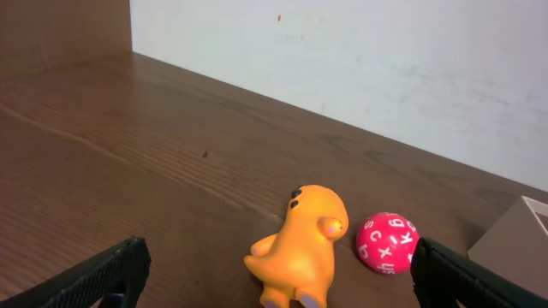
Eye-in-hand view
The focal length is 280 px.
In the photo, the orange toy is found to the right of the gripper.
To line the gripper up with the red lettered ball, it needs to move 11.3 cm right.
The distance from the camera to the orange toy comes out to 22.1 cm.
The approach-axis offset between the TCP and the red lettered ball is 14.4 cm.
